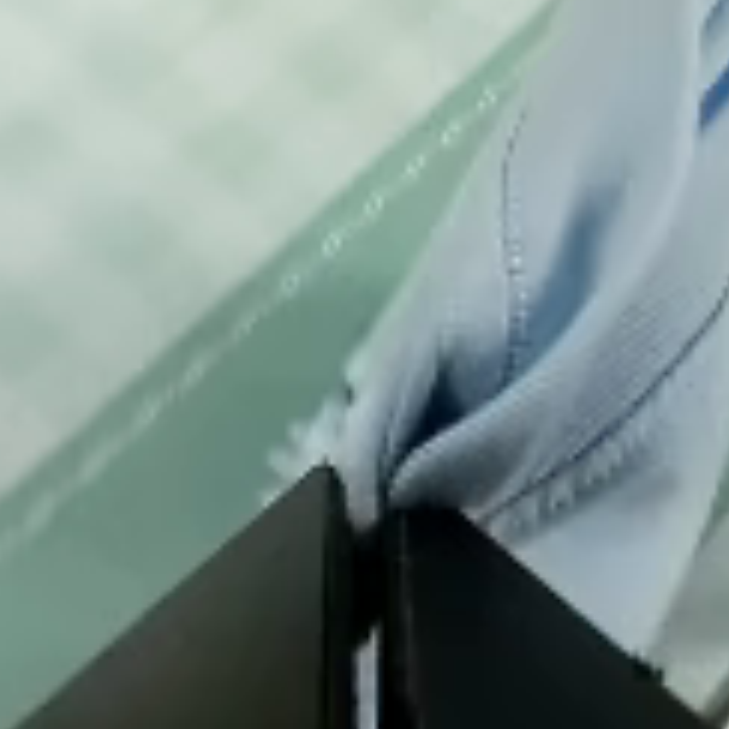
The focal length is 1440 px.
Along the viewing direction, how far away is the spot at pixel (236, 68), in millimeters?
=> Around 785 millimetres.
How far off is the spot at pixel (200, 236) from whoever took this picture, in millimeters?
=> 738 millimetres, roughly.
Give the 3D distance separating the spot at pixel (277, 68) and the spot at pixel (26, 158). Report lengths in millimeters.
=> I get 148 millimetres.
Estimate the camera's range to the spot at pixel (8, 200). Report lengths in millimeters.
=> 726 millimetres from the camera.
